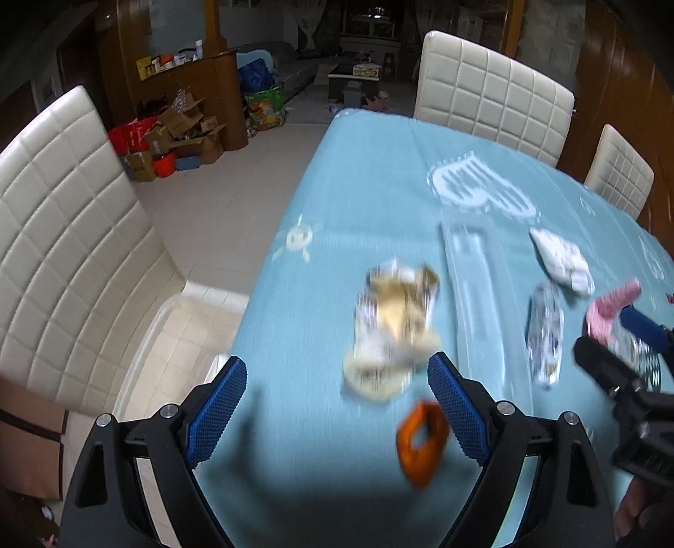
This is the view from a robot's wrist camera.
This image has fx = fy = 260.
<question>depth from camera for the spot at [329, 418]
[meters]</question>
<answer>The spot at [329, 418] sits about 0.129 meters away.</answer>
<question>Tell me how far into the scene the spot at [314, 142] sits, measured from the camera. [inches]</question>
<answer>Estimated at 73.9 inches.</answer>
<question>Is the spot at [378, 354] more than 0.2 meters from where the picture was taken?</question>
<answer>No.</answer>
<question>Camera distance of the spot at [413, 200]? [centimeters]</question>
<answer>Approximately 23.7 centimeters.</answer>
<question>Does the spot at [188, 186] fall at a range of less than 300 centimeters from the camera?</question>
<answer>Yes.</answer>
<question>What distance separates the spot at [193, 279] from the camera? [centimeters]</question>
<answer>111.6 centimeters or so.</answer>
